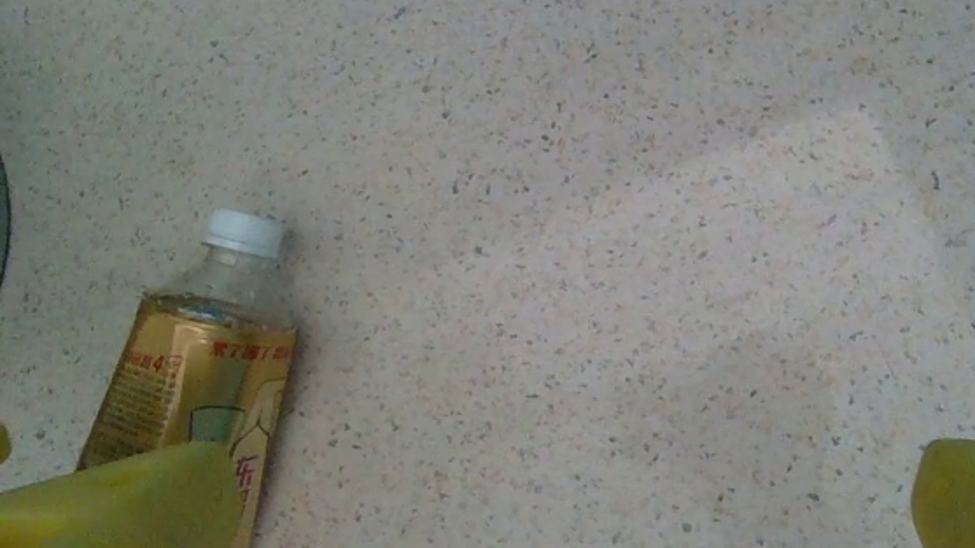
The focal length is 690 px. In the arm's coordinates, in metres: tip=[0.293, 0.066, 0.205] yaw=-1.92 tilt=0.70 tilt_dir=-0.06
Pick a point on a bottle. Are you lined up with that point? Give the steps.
Bottle: pixel (203, 363)
Going straight down, the gripper lands at: (681, 403)
Error right in the picture ~ -0.180 m
Error up in the picture ~ 0.017 m
Picture right, in the arm's axes = (cos(yaw), sin(yaw)) = (cos(-1.92), sin(-1.92)) = (-0.342, -0.940)
Picture up, in the arm's axes = (-sin(yaw), cos(yaw)) = (0.940, -0.342)
Move = error right * picture right + error up * picture up = -0.180 * (-0.342, -0.940) + 0.017 * (0.940, -0.342) = (0.078, 0.163) m
Target = tip + move = (0.293, 0.066) + (0.078, 0.163) = (0.371, 0.229) m
Length of the move = sqrt(0.078**2 + 0.163**2) = 0.181 m
Lined up (within 0.02 m)? 0.181 >= 0.02, so no
